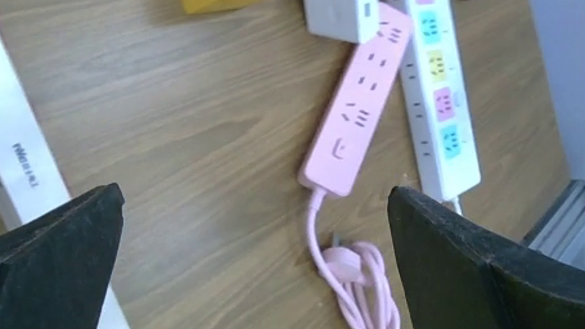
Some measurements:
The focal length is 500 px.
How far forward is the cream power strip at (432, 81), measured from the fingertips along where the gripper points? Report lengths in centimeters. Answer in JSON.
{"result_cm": 30.1}
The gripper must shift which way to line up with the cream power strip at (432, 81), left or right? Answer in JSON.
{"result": "right"}
